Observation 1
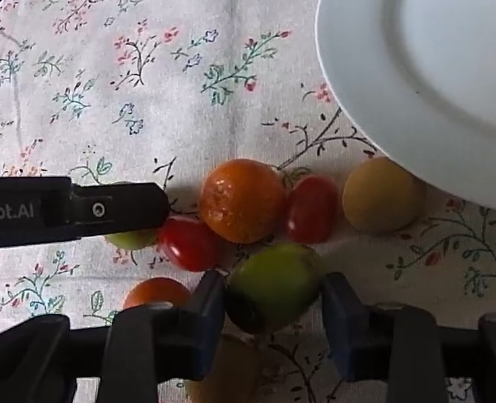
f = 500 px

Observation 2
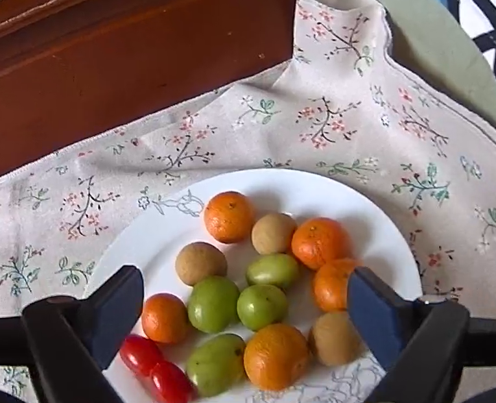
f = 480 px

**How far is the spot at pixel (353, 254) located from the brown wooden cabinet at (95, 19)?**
25.3cm

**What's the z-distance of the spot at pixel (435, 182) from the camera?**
30.8cm

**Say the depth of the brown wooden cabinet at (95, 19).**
33.7cm

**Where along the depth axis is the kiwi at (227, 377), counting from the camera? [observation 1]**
16.4cm

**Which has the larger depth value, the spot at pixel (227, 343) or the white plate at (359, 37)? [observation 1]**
the white plate at (359, 37)

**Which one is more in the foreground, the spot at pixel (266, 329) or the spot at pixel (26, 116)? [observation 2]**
the spot at pixel (266, 329)

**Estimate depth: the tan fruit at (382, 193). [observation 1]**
16.8cm

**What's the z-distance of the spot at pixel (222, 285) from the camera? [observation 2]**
26.6cm

